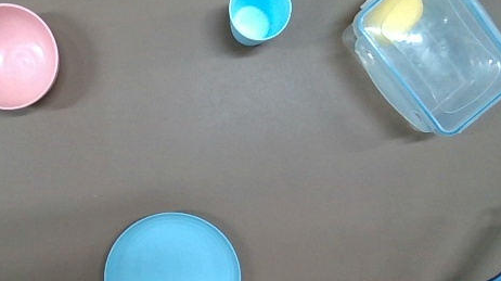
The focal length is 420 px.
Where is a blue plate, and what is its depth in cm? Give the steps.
Pixel: (171, 277)
Opposite edges: (103, 278), (241, 278)
Size in pixels = 241 - 103 = 138 px
Physical size ~ 20.5 cm
Distance from the camera = focal length * physical size / size in pixels = 420 * 20.5 / 138 = 62.4 cm
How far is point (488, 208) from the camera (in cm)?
62.3
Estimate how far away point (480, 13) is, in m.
0.54
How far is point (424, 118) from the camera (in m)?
0.54
